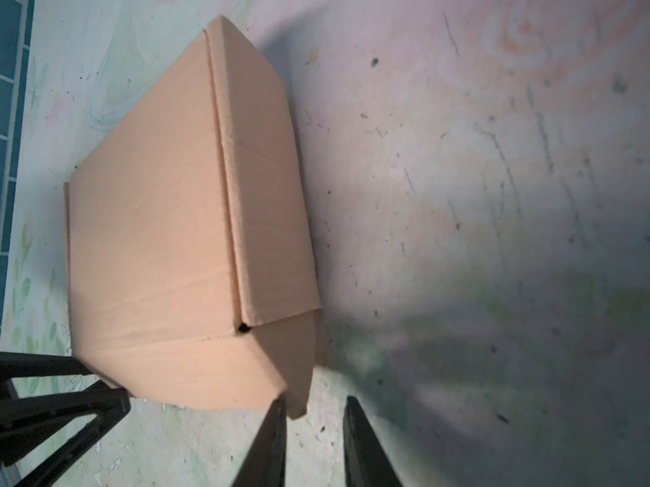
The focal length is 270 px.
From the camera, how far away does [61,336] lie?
279 mm

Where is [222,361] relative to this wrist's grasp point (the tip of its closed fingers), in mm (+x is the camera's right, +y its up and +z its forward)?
(-31, 15, 2)

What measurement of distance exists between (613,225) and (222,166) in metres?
0.115

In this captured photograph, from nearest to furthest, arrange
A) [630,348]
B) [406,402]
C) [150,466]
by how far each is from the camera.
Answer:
1. [630,348]
2. [406,402]
3. [150,466]

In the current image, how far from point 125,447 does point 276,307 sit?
210 millimetres

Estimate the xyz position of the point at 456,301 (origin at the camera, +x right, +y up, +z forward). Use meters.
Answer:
(0.043, -0.018, 0.093)

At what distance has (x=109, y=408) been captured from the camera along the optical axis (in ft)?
0.475

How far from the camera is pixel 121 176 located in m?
0.138

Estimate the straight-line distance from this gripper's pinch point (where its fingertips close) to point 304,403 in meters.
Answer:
0.005

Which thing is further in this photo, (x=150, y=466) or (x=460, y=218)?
(x=150, y=466)

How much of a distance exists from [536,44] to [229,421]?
0.193m

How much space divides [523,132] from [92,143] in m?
0.352

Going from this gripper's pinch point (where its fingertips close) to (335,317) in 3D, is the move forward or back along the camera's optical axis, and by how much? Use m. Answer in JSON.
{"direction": "forward", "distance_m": 0.023}

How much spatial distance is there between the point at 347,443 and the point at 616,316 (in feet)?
0.260

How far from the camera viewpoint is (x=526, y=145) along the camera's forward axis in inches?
3.48

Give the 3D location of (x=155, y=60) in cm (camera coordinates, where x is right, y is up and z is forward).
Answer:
(-13.3, 13.3, 21.3)

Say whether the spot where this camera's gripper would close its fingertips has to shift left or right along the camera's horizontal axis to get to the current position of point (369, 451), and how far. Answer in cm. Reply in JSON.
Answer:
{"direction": "right", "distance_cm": 1.7}

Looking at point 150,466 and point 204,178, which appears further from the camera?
point 150,466

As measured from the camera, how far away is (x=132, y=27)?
0.239 meters

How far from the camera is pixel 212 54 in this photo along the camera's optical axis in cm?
10.5

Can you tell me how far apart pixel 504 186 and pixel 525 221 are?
0.012 metres

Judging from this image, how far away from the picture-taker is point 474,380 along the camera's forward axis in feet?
0.291

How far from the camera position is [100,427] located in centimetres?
14.3

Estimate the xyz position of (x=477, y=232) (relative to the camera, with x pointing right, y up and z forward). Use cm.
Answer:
(4.9, 0.3, 9.2)

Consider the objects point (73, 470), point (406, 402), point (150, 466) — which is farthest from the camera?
point (73, 470)

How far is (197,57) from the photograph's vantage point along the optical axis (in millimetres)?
108

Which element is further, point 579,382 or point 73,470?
point 73,470
